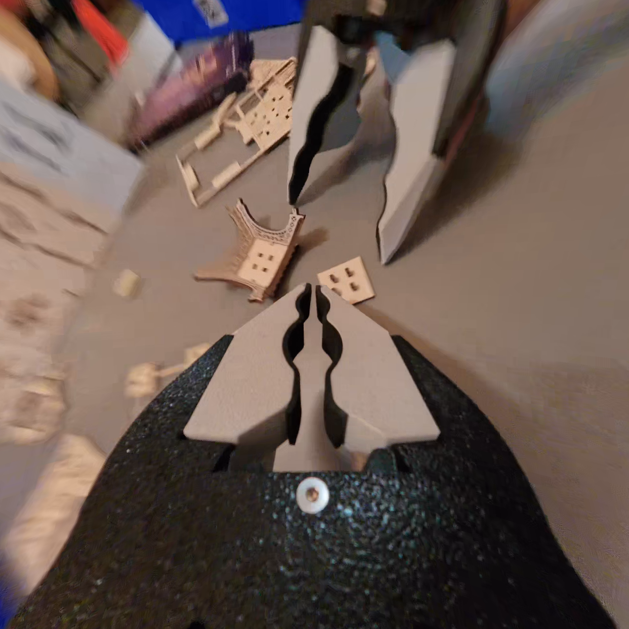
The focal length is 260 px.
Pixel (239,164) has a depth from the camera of 0.266 m.
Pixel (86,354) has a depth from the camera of 0.258 m.
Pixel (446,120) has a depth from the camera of 0.120 m.
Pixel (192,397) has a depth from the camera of 0.074 m.
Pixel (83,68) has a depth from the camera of 2.750 m.
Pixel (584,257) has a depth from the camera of 0.139 m.
